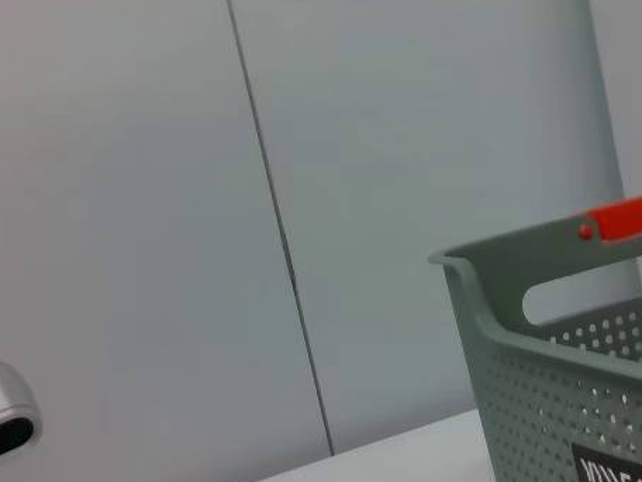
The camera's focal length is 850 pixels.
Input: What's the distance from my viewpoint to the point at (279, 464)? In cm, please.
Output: 82.3 centimeters
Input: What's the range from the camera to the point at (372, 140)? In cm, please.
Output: 83.5 centimeters
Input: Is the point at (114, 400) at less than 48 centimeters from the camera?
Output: no
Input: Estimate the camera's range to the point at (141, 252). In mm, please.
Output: 784 millimeters
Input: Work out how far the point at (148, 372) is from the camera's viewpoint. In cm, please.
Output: 79.0 centimeters
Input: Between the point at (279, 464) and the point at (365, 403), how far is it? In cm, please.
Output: 10.1 centimeters
